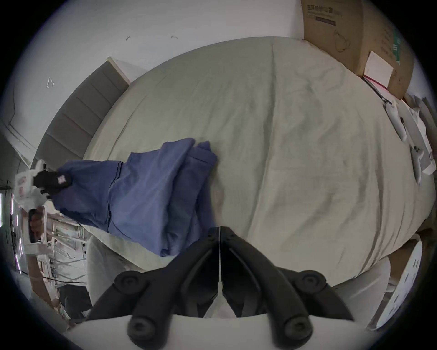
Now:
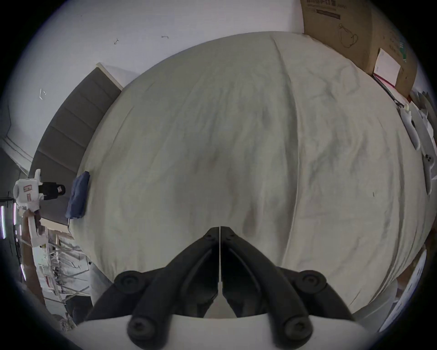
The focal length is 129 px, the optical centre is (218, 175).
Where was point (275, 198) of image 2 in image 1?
[254, 161]
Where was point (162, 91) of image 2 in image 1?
[170, 87]
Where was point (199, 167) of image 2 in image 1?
[198, 141]
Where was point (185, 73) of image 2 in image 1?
[190, 72]
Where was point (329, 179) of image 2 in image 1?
[300, 150]
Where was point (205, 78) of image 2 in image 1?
[207, 77]
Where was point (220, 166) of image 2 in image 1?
[215, 140]
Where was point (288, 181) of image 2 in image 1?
[265, 149]
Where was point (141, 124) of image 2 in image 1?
[151, 113]
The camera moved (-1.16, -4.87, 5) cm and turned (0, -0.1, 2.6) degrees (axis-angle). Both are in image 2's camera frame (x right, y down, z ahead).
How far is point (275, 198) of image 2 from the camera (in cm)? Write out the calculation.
Same point in image 1: (254, 161)
Lens distortion: small
Without the rotation = (254, 161) rotated by (0, 0.1, -2.6) degrees = (254, 159)
Shift in y = 159 - 198 = -39 px
Pixels from centre = 159 - 175 = -16 px
Depth = (focal length * move down - pixels from centre * move ahead) / shift = (129 * (-4.87) - (-16) * 5) / (-39) = (-628.23 - (-80)) / (-39) = -548.23 / (-39) = 14.1 cm
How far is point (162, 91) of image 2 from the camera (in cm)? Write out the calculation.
Same point in image 1: (170, 87)
Lens distortion: too large to triangulate
Depth ≈ 32.8 cm
